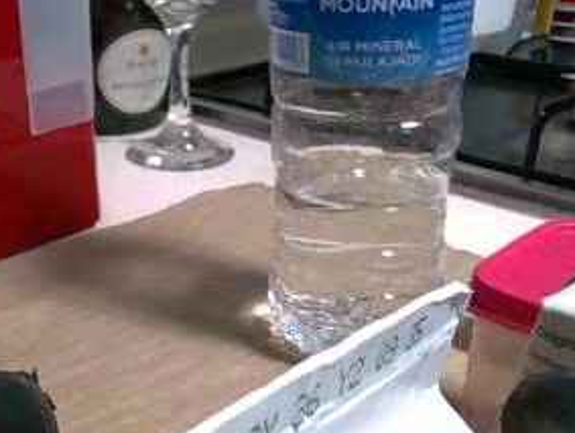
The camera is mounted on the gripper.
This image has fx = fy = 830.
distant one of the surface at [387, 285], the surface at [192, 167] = The surface at [192, 167]
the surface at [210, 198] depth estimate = 0.44 m
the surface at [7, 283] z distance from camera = 0.33 m
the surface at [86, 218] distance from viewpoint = 0.39 m
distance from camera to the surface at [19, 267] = 0.35 m
